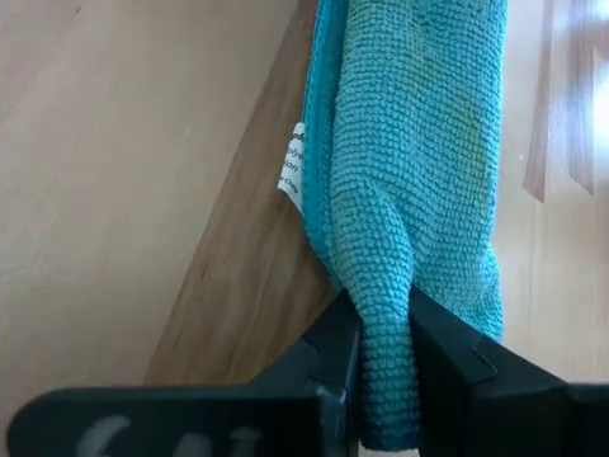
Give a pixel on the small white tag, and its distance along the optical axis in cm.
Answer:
[293,166], 10.9 cm

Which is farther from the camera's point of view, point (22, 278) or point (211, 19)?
point (211, 19)

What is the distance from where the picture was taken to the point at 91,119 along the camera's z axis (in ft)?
0.295

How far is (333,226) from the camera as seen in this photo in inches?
4.08

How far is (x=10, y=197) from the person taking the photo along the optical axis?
81 mm

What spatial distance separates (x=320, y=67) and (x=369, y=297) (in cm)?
6.7

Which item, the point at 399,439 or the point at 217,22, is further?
the point at 217,22

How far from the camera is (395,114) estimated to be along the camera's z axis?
0.355ft

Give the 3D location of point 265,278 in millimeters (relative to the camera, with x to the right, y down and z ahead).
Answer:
(-9, 12, 103)

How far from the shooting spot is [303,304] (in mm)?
106

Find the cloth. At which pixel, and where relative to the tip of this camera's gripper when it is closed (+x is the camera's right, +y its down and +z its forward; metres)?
[405, 191], offset (0.007, -0.030, -0.002)

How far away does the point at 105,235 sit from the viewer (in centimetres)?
8.7

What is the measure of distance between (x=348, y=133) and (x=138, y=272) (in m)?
0.060

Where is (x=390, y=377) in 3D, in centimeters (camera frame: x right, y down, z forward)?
(1.7, 2.9, 7.9)

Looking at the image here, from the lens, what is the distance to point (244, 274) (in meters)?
0.100

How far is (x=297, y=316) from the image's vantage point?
4.13 inches

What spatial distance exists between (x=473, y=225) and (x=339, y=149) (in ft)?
0.141

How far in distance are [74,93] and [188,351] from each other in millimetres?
59
